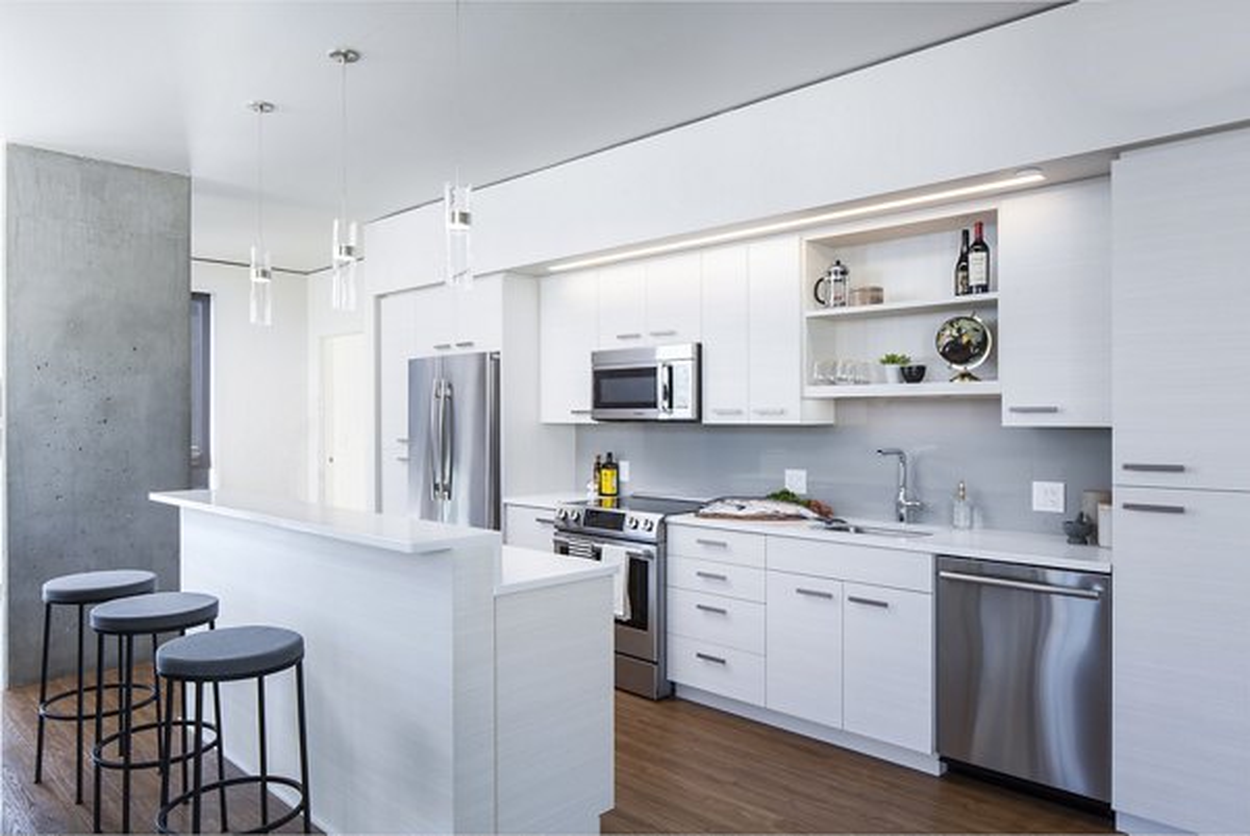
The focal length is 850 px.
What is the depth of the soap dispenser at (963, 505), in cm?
351.4
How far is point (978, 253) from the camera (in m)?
3.303
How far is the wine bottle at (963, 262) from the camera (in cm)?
339.8
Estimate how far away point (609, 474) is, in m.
4.809
